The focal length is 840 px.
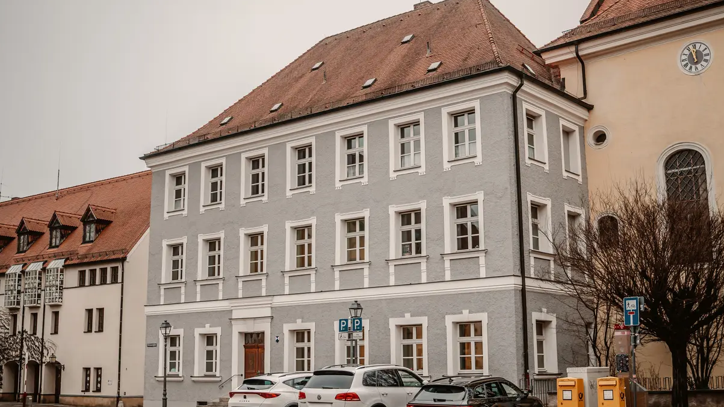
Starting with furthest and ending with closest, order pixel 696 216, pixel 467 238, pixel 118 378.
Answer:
1. pixel 118 378
2. pixel 467 238
3. pixel 696 216

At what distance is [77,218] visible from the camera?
51598 millimetres

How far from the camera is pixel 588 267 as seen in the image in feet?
73.8

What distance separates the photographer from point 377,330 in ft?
95.6

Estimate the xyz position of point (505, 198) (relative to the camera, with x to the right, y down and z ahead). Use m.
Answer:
(4.62, -0.15, 27.11)

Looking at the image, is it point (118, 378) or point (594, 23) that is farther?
point (118, 378)

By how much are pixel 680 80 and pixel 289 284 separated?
16.0 metres

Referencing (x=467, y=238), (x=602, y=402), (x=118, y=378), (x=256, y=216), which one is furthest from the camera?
(x=118, y=378)

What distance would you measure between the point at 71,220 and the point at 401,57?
2710 centimetres

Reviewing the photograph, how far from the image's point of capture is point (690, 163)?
29525 mm

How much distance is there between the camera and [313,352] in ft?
101

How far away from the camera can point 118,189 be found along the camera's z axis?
52.6 m

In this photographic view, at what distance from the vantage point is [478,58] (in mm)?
29594

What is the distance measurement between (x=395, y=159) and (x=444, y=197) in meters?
2.65

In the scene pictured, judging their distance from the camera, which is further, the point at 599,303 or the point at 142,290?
the point at 142,290

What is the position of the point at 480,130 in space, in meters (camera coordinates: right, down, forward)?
(3.94, -2.42, 28.13)

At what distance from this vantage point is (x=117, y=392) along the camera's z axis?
42861mm

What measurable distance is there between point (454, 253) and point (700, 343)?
312 inches

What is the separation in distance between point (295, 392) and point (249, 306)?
11.3 meters

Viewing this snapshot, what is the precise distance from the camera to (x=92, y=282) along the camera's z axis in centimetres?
4607

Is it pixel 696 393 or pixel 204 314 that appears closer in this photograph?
pixel 696 393

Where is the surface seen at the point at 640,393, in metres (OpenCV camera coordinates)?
(6.15, 4.20, 18.58)

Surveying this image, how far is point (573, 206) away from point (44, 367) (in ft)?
105
